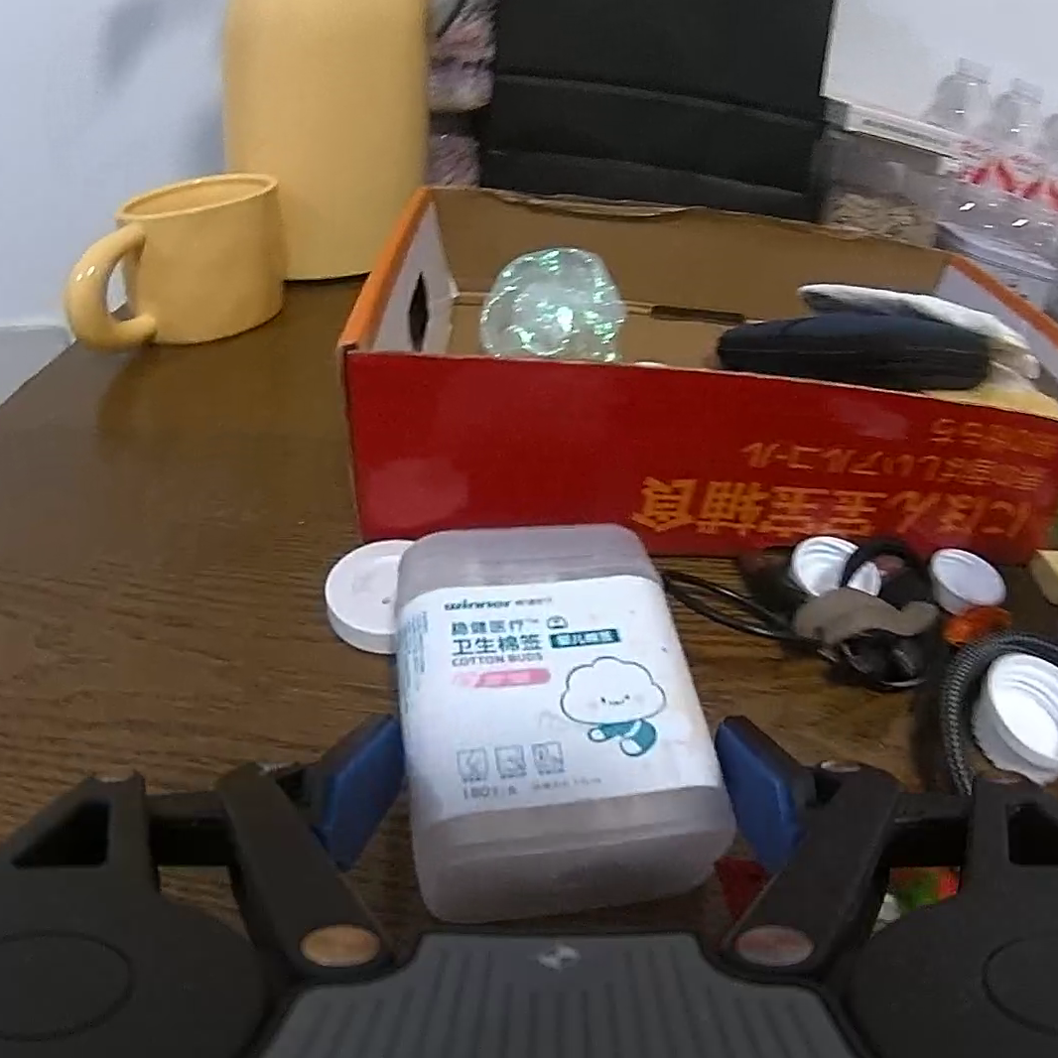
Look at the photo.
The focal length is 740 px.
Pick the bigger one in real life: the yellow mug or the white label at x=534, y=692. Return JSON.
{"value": "yellow mug"}
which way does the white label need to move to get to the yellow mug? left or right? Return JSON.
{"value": "left"}
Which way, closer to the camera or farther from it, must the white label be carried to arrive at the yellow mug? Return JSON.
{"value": "farther"}
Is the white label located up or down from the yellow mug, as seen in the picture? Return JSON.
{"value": "down"}
